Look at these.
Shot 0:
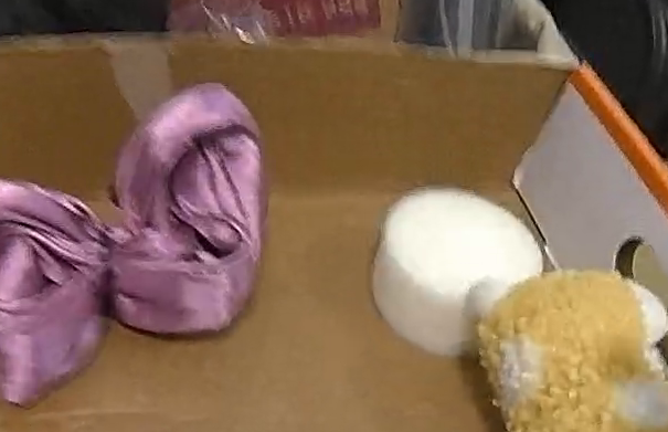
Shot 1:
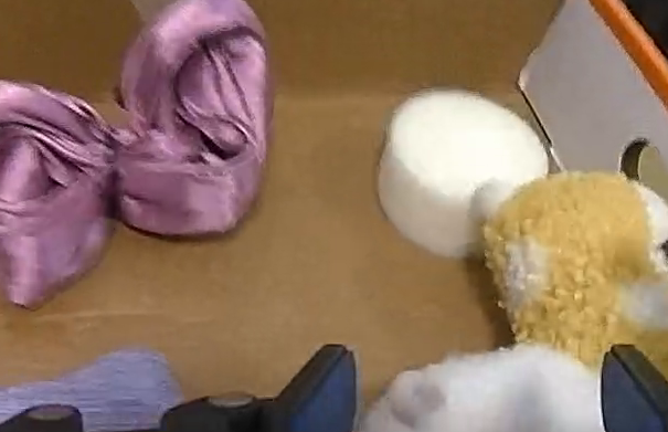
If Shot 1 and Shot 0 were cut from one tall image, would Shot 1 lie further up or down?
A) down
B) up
A
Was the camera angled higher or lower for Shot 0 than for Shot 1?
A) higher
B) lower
A
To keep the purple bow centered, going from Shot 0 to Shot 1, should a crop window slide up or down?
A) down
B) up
B
